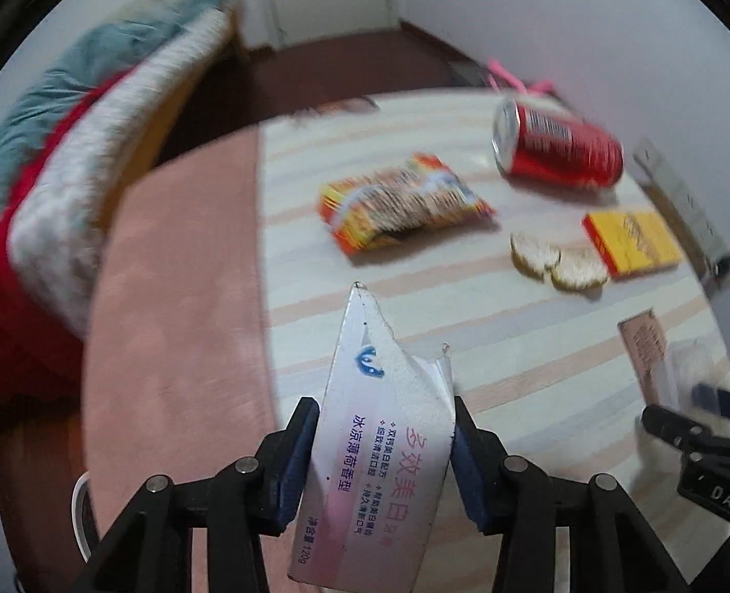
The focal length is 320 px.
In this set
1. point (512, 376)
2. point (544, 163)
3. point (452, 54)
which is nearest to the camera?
point (512, 376)

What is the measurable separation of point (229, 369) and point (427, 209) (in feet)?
0.549

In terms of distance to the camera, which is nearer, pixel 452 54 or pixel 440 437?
pixel 440 437

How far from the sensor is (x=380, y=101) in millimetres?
315

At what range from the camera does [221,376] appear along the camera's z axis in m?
0.183

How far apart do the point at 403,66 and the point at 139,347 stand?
165.3 cm

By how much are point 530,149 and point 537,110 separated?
44mm

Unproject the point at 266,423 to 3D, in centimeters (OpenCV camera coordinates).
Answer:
(-5.9, 7.3, 16.8)

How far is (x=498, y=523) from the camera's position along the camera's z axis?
0.188 ft

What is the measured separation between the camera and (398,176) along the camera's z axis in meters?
0.218

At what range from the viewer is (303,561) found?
6.8 centimetres

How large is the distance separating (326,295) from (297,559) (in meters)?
0.154

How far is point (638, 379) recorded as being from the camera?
0.152 m

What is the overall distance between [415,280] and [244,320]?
4.57 inches

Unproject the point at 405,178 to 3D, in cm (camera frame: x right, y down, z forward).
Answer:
(2.8, -8.6, 21.6)

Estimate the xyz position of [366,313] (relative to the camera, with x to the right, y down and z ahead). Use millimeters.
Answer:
(0, 6, 116)

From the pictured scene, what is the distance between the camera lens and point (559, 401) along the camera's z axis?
0.512ft

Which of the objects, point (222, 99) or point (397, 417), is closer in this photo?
point (397, 417)

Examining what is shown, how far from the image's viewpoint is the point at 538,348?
0.567ft

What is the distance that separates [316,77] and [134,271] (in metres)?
1.502

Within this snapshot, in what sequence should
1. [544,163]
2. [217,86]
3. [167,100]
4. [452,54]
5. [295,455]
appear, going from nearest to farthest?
[295,455] → [544,163] → [167,100] → [452,54] → [217,86]

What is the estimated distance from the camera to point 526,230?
0.700ft
